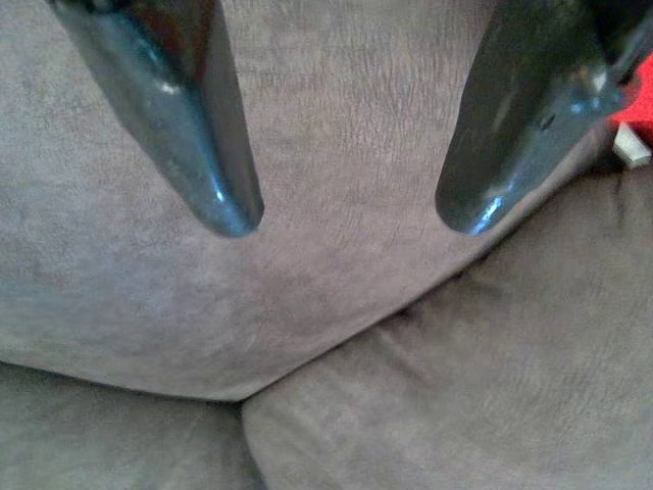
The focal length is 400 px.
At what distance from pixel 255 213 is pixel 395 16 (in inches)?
5.89

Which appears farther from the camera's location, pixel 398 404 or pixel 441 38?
pixel 398 404

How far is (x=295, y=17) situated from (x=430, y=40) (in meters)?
0.069

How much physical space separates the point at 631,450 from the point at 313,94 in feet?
0.996

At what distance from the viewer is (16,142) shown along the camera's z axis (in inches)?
7.94

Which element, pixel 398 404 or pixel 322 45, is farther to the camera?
pixel 398 404

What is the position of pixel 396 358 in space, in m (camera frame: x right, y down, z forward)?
(0.057, 0.098, 0.344)

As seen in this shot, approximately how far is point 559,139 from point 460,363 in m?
0.268

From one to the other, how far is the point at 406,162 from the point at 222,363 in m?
0.281

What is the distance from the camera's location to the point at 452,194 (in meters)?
0.094

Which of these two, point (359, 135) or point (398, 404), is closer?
point (359, 135)

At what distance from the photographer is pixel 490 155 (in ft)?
0.244

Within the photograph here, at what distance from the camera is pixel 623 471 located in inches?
10.87

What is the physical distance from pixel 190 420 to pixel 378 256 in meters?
0.338

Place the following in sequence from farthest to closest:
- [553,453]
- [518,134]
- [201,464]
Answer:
[201,464], [553,453], [518,134]

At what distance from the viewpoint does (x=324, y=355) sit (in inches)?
16.14

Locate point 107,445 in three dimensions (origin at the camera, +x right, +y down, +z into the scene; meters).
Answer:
(-0.234, 0.211, 0.416)

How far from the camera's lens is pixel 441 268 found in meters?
0.308

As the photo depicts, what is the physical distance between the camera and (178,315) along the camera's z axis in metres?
0.322

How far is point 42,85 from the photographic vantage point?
0.184m

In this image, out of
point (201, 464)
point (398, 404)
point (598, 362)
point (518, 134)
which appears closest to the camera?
point (518, 134)

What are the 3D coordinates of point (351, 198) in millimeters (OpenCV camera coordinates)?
(13, -28, 246)

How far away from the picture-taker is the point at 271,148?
21.5 cm
